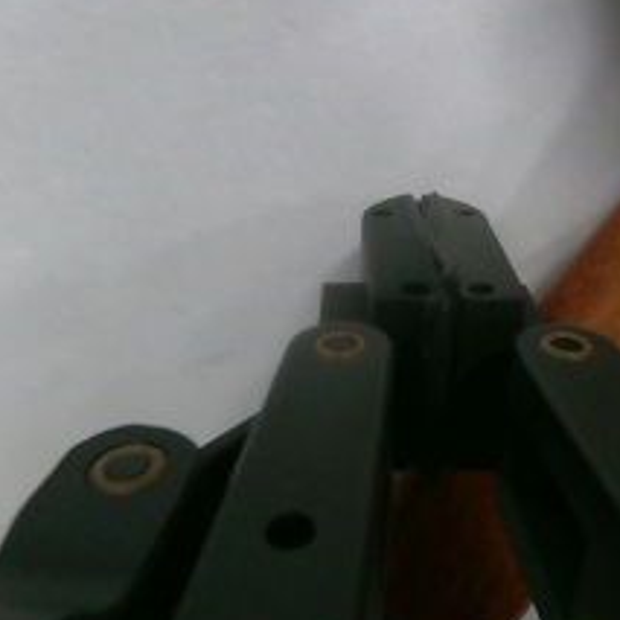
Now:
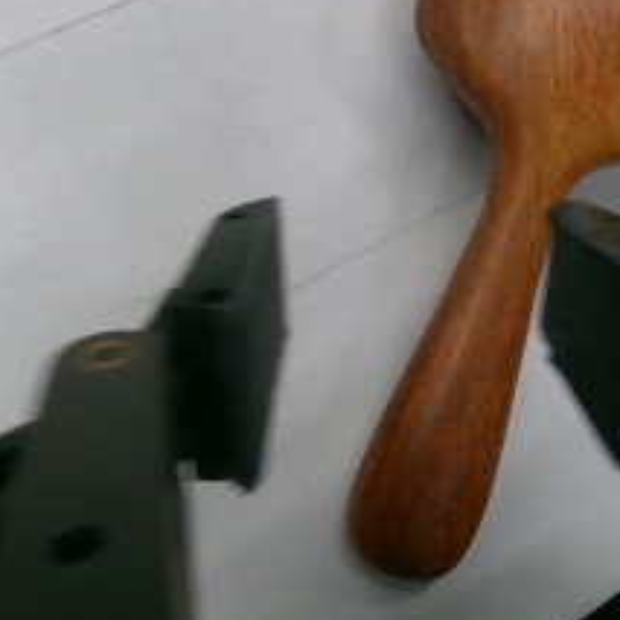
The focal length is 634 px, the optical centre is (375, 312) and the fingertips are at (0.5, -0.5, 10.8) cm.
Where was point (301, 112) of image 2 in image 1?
[416, 45]
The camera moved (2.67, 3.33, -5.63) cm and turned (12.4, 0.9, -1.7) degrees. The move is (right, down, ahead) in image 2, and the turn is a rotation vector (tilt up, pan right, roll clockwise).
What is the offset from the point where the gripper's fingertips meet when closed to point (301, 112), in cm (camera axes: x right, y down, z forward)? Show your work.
Same point in image 1: (416, 45)
Lens distortion: small
Corrected for the turn = (416, 45) rotated by (-12.4, -0.9, 1.7) degrees = (409, 196)
Parallax in x = 409 - 301 = 108 px
Pixels from centre = 409 - 375 = 34 px
Depth = (focal length * move right - pixels from centre * move ahead) / parallax = (634 * 2.67 - 34 * (-5.63)) / 108 = (1692.78 - (-191.42)) / 108 = 1884.2 / 108 = 17.4 cm
Right of the camera = (x - centre x) * depth / focal length = (301 - 375) * 17.4 / 634 = -2.0 cm
Down from the camera = (y - centre y) * depth / focal length = (112 - 312) * 17.4 / 634 = -5.5 cm
Offset = (right, down, depth) - fingertips = (-2.0, -5.5, 17.4) - (0.5, -0.5, 10.8) = (-2.5, -5.0, 6.6) cm
Between the fingers? no
